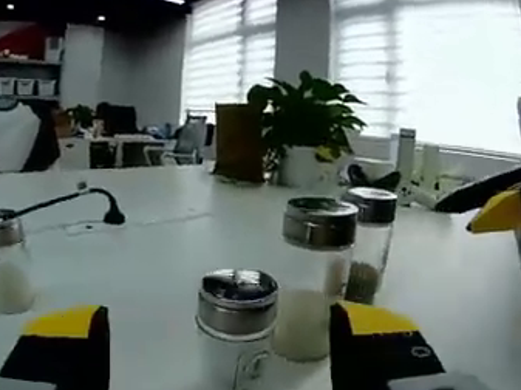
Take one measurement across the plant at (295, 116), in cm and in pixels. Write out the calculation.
Physical size ≈ 28.5 cm
Edges: (261, 119), (352, 112)
Apparent size = √((352 - 261)² + (119 - 112)²) = 91 px
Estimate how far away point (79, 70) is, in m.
4.612
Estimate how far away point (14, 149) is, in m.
1.028
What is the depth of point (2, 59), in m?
3.808
